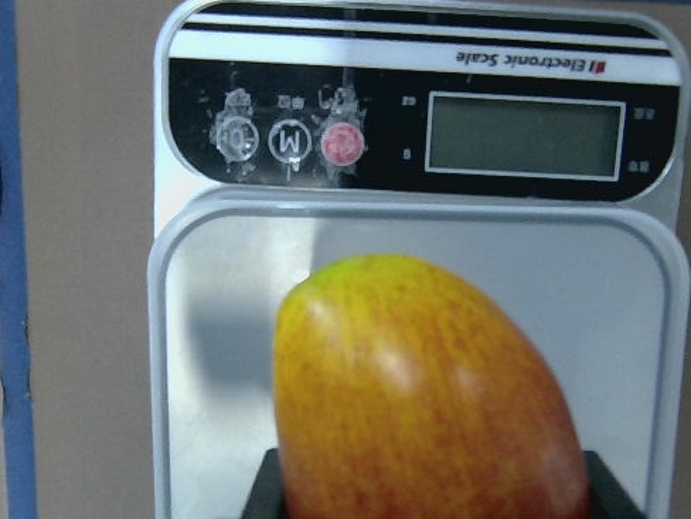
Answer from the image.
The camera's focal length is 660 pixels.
Vertical direction in the photo, the mango to the display: up.
toward the mango, the camera-relative depth direction for the display: closer
